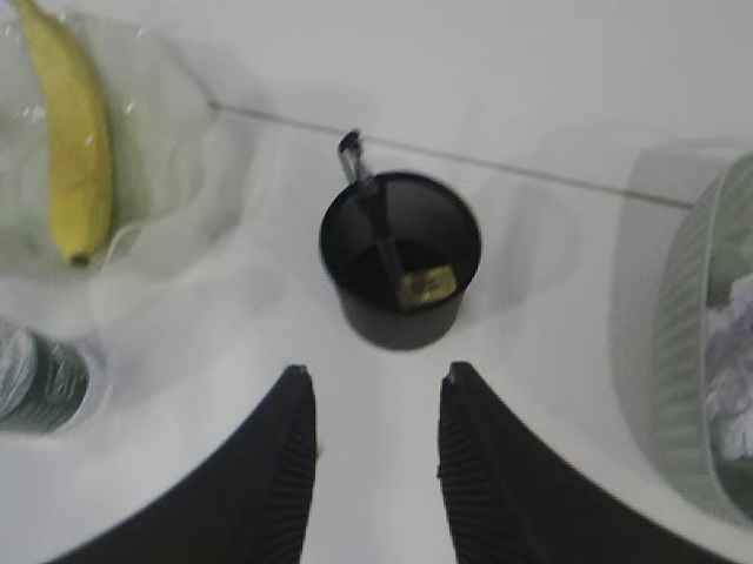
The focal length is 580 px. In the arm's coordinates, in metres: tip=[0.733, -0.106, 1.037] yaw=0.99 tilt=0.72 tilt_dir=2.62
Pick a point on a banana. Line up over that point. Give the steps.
Banana: pixel (79, 202)
Where the gripper would land: (388, 415)
Gap right in the picture ≈ -0.199 m
Gap up in the picture ≈ 0.139 m
Picture right, in the arm's axes = (cos(yaw), sin(yaw)) = (cos(0.99), sin(0.99)) = (0.549, 0.836)
Picture up, in the arm's axes = (-sin(yaw), cos(yaw)) = (-0.836, 0.549)
Move = gap right * picture right + gap up * picture up = -0.199 * (0.549, 0.836) + 0.139 * (-0.836, 0.549) = (-0.225, -0.090) m
Target = tip + move = (0.733, -0.106) + (-0.225, -0.090) = (0.508, -0.196) m
Length of the move = sqrt((-0.225)^2 + (-0.090)^2) = 0.242 m
Lined up before moving (within 0.02 m)? 0.242 >= 0.02, so no
